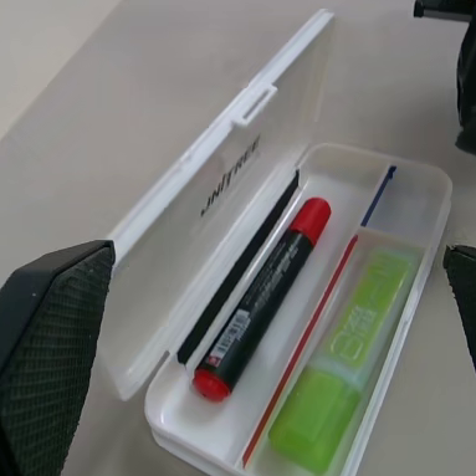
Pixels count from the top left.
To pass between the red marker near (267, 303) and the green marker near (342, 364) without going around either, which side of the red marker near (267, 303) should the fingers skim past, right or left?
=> Right.
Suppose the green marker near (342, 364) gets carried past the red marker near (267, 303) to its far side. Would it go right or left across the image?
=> Left.
